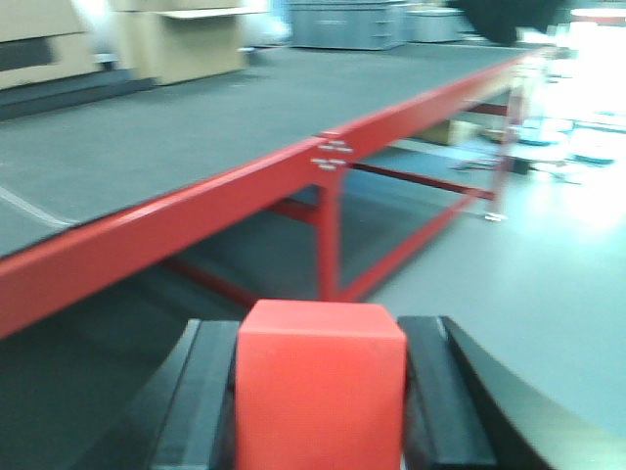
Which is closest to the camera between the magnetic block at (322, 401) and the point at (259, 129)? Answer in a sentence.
Of the magnetic block at (322, 401) and the point at (259, 129), the shallower in depth is the magnetic block at (322, 401).

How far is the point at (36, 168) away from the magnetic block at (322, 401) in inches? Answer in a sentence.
The direct distance between the point at (36, 168) and the magnetic block at (322, 401) works out to 42.5 inches.

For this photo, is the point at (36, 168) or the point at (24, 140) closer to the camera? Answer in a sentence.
Checking the point at (36, 168) against the point at (24, 140), the one with less depth is the point at (36, 168).

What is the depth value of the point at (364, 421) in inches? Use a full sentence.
The camera's distance to the point at (364, 421) comes out to 3.9 inches.

